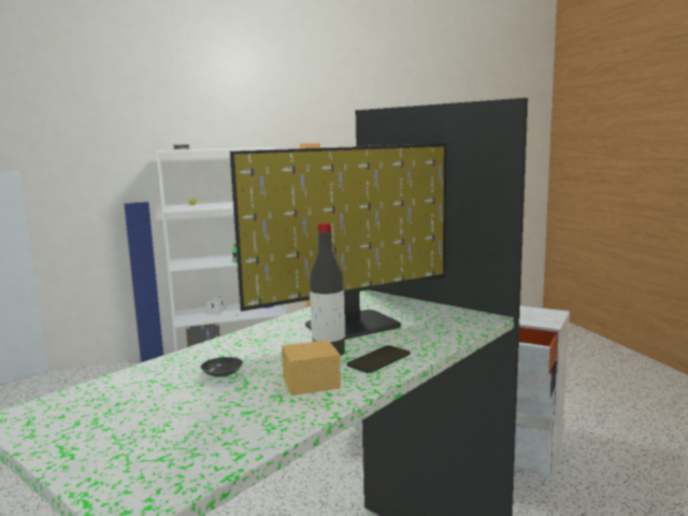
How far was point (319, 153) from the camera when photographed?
4.475 ft

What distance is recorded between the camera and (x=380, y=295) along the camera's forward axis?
178.9 centimetres

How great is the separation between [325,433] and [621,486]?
5.472ft

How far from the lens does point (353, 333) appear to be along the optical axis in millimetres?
1407

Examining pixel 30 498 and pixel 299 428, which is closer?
pixel 299 428

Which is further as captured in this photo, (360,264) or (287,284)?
(360,264)

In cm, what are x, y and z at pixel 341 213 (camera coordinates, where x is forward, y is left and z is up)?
(141.9, 0.7, 11.2)

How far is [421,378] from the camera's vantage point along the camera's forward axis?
1200 mm

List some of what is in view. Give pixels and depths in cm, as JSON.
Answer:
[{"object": "box", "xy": [311, 367], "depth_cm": 109.4}, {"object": "phone", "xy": [377, 359], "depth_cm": 124.2}, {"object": "bottle", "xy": [327, 294], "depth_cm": 124.7}, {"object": "monitor", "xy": [362, 210], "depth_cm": 144.8}]

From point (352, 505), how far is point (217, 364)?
3.599 feet

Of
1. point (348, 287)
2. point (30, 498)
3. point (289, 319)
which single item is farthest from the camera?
point (30, 498)

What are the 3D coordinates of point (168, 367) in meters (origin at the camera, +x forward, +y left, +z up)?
(1.254, 0.390, -0.242)

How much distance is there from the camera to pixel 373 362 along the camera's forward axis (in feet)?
4.018

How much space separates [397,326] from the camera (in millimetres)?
1461

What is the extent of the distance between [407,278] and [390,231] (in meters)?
0.147

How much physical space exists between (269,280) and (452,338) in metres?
0.468

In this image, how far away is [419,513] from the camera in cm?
186.8

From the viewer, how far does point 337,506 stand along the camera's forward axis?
80.72 inches
